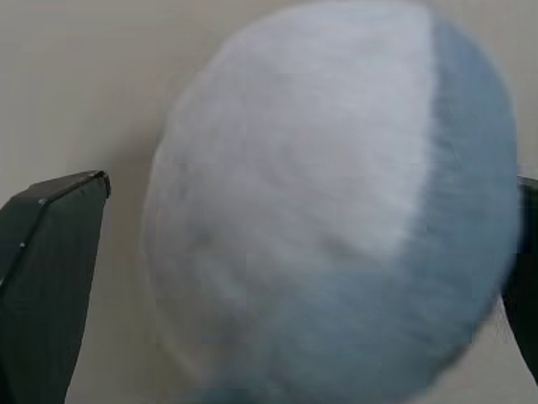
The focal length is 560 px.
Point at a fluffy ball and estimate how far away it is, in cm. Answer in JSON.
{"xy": [338, 211], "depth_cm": 7.2}
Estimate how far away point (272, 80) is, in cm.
8.5
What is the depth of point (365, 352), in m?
0.069
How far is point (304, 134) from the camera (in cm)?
7.7
